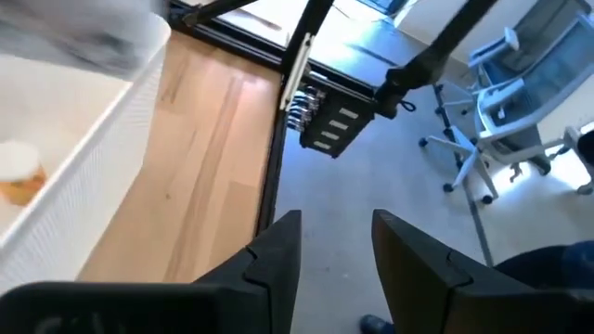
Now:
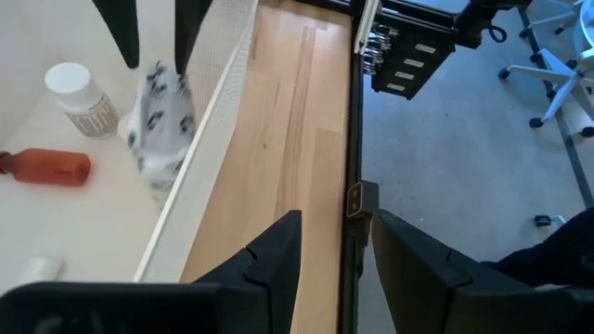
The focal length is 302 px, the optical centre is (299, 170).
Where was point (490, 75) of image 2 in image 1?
[409, 143]
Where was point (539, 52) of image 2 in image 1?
[450, 127]
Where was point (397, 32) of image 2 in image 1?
[324, 95]
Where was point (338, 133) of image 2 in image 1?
[252, 188]
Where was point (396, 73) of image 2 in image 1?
[322, 132]
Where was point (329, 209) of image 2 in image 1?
hidden
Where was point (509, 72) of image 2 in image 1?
[426, 142]
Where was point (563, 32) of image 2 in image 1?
[467, 114]
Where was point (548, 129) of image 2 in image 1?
[458, 194]
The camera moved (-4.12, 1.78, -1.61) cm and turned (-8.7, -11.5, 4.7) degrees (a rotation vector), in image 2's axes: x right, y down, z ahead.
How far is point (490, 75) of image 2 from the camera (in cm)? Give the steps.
Same point in image 1: (409, 143)
Lens distortion: small
Without the rotation = (409, 143) rotated by (8.7, 11.5, -4.7) degrees = (484, 77)
Shift in x = 484 − 490 = -6 px, too small to triangulate
Depth by eye ≈ 187.3 cm
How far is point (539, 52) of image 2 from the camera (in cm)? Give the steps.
Same point in image 1: (450, 127)
Lens distortion: small
Without the rotation = (450, 127) rotated by (8.7, 11.5, -4.7) degrees = (537, 52)
Shift in x = 537 − 539 = -2 px, too small to triangulate
Depth by eye ≈ 194.4 cm
